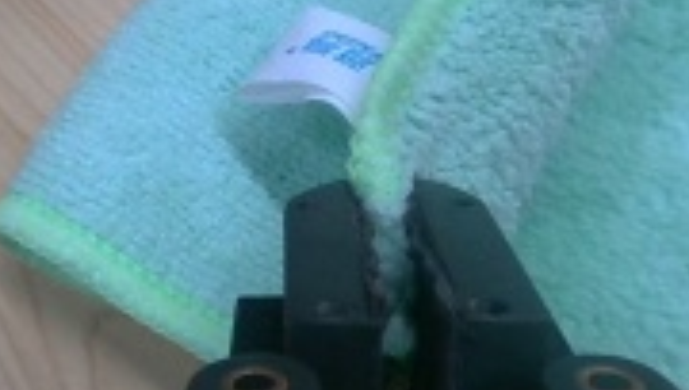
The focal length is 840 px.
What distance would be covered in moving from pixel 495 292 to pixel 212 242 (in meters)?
0.067

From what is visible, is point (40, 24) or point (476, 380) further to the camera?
point (40, 24)

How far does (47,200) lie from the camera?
0.141 m

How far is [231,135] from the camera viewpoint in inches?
6.03

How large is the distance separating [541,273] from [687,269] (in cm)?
2.3

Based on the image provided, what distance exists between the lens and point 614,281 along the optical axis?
13.2 centimetres

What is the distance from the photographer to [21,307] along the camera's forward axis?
0.146 meters

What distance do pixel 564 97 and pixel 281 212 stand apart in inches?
2.08

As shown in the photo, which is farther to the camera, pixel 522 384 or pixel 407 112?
pixel 407 112

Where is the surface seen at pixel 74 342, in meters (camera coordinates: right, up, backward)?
(-0.047, -0.026, -0.143)

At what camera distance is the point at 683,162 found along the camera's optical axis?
147 millimetres

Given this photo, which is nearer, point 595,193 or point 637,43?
point 595,193

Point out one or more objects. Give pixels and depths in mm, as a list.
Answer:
- cloth [687,66]: 162 mm

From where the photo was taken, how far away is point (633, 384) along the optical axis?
0.072 metres

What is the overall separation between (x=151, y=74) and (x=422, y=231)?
0.086 m

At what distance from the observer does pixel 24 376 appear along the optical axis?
14.1cm

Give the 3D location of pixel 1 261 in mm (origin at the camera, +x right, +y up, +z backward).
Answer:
(-63, -12, -150)

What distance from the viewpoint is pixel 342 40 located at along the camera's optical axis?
156 millimetres
